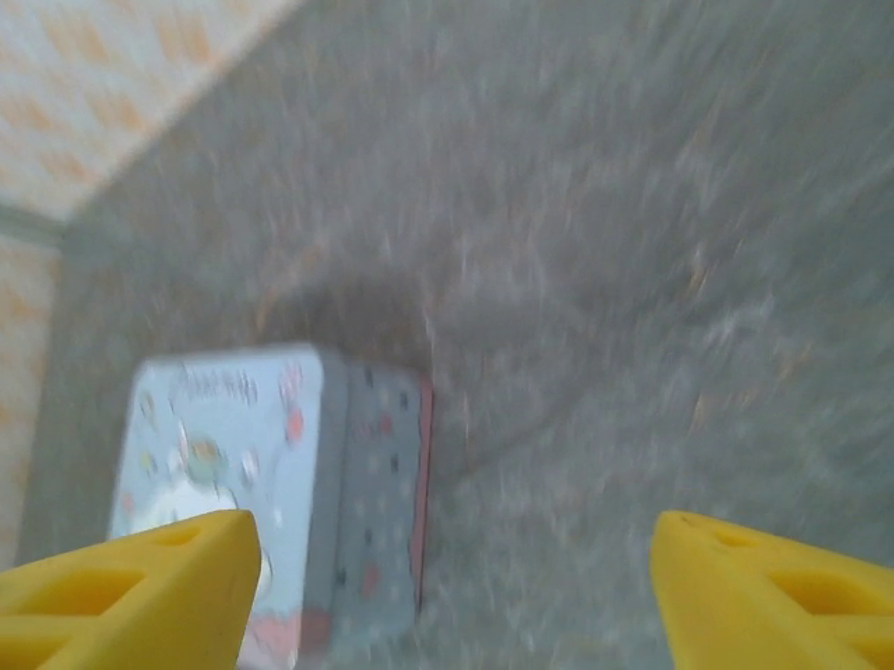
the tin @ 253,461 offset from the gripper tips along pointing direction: 5 inches
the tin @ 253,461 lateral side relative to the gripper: left
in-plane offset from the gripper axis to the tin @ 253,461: left: 3 inches and down: 3 inches
